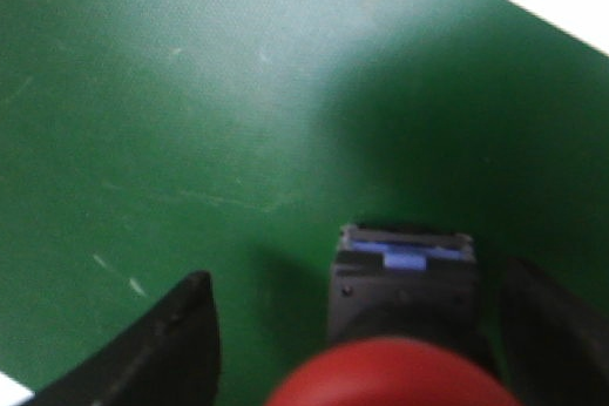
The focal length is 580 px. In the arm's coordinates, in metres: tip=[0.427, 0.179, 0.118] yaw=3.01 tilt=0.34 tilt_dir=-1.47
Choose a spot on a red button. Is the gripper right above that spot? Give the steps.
Red button: pixel (404, 401)
Spot straight below the gripper: (367, 311)
Offset right in the image ≈ 0.008 m
Offset up in the image ≈ 0.000 m
Image right, in the arm's axes = (cos(yaw), sin(yaw)) = (cos(3.01), sin(3.01)) = (-0.991, 0.131)
Image up, in the arm's axes = (-sin(yaw), cos(yaw)) = (-0.131, -0.991)
Move = offset right × image right + offset up × image up = 0.008 × (-0.991, 0.131) + 0.000 × (-0.131, -0.991) = (-0.008, 0.001) m
Goal = tip + move = (0.427, 0.179) + (-0.008, 0.001) = (0.419, 0.180) m
Length of the move = √((-0.008)² + 0.001²) = 0.008 m
Lined up (within 0.02 m)? 0.008 < 0.02, so yes
